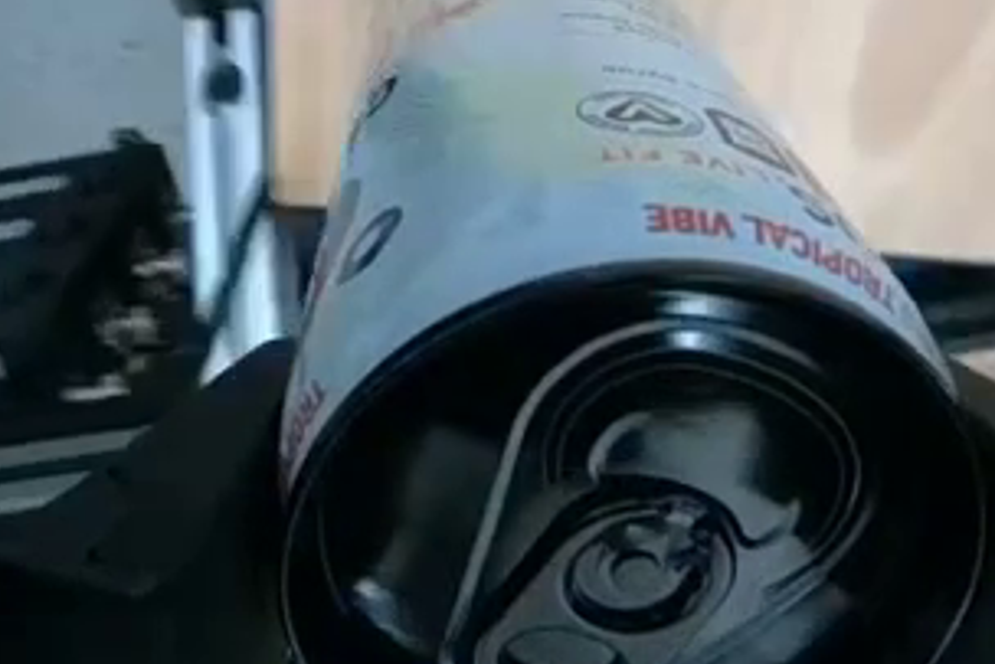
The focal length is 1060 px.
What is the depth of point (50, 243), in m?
0.36
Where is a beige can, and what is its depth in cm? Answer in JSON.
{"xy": [597, 341], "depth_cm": 7.6}
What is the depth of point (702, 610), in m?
0.09
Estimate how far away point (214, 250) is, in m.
0.25
